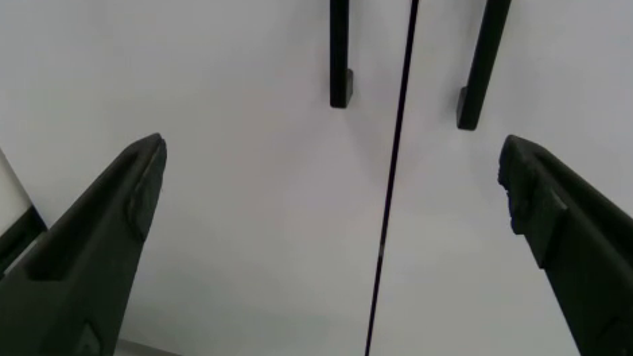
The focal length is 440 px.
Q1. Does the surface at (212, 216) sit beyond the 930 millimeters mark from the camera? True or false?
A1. False.

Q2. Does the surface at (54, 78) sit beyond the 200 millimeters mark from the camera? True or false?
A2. True.

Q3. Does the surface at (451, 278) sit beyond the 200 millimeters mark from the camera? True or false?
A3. True.

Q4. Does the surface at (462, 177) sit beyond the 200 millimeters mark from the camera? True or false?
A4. True.

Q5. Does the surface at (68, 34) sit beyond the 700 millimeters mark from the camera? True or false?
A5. False.

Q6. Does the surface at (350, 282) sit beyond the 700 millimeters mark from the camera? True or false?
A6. False.

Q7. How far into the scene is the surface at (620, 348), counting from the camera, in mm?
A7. 80

